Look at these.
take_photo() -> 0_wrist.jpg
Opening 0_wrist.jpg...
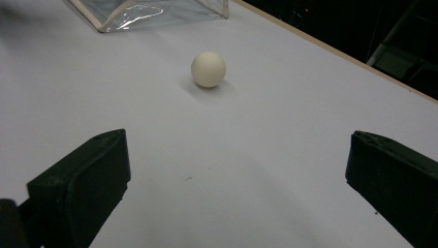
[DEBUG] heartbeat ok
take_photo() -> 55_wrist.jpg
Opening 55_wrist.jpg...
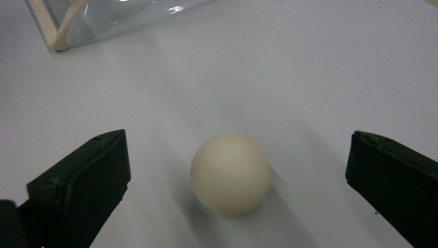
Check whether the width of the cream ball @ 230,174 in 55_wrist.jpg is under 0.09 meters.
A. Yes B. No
A. Yes
